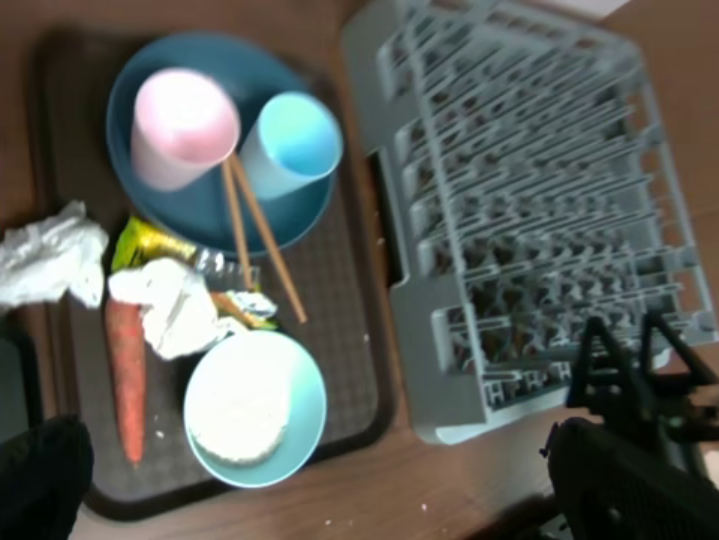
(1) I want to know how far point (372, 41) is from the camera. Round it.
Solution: 53 cm
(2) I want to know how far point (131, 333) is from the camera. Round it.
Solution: 35 cm
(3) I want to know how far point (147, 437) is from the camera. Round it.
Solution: 37 cm
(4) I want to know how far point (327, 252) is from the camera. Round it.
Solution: 50 cm
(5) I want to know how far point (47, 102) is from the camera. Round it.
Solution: 38 cm
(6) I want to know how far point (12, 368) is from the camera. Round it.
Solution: 33 cm
